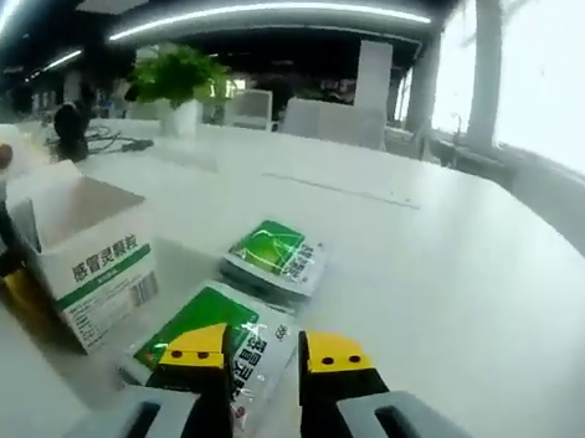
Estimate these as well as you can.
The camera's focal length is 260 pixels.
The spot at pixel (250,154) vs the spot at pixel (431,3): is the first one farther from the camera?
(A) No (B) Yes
(A) No
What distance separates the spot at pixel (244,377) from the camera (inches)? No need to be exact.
4 inches.
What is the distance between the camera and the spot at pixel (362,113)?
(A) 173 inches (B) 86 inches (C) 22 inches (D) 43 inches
(D) 43 inches
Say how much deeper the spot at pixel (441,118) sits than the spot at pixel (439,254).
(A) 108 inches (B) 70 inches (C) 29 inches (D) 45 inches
(A) 108 inches
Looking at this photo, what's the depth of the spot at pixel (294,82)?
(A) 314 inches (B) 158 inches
(B) 158 inches
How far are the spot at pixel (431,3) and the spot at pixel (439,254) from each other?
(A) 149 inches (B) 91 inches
(A) 149 inches
